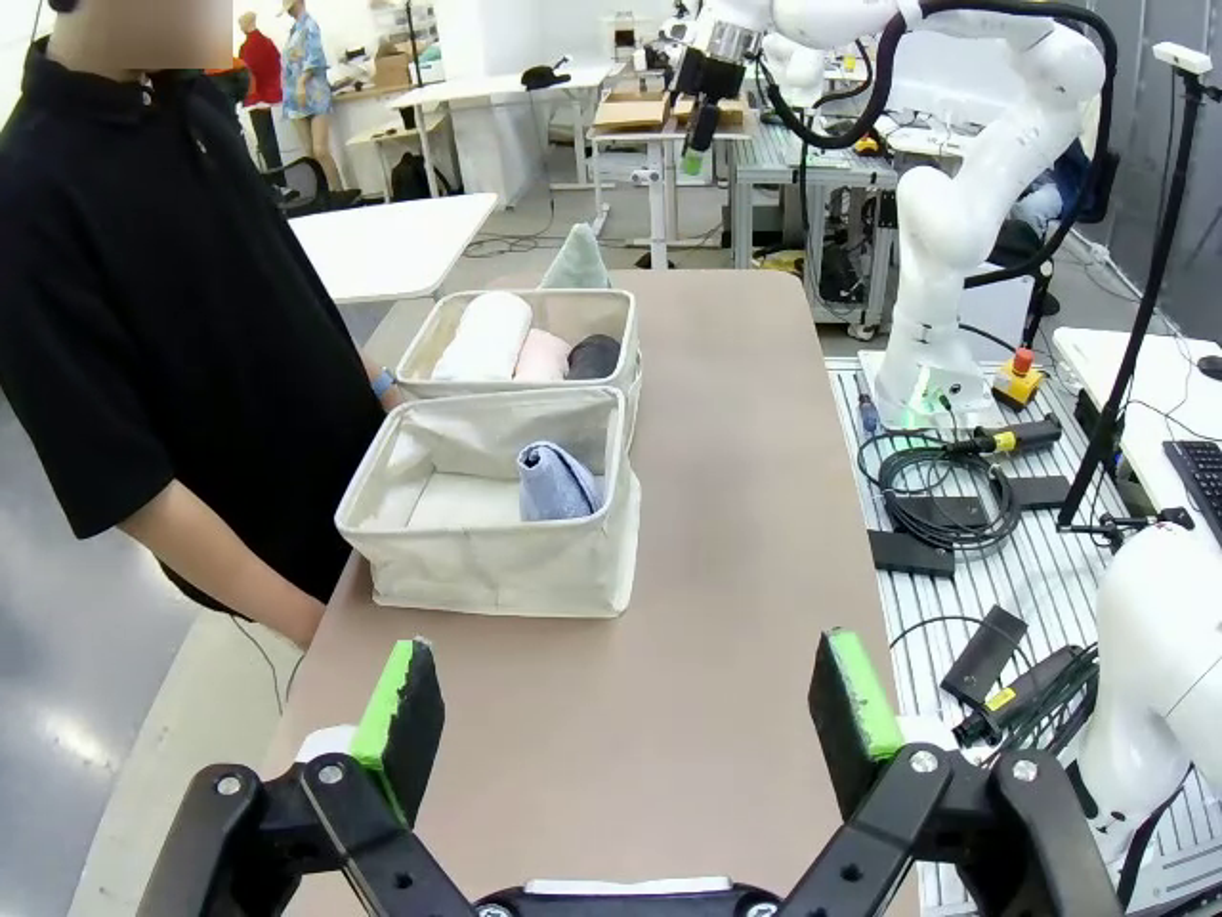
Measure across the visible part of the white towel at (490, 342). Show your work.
True size ≈ 8.5 cm
Edge pixels: (457, 331), (518, 353)
Size in pixels = sqrt((518 - 457)^2 + (353 - 331)^2) = 65 px
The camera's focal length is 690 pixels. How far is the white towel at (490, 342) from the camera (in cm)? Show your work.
Distance = focal length * true size / size in pixels = 690 * 8.5 / 65 = 90.2 cm
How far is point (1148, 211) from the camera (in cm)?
277.4
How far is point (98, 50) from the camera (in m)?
0.424
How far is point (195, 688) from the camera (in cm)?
163.0
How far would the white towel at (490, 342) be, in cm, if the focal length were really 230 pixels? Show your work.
Distance = focal length * true size / size in pixels = 230 * 8.5 / 65 = 30.1 cm
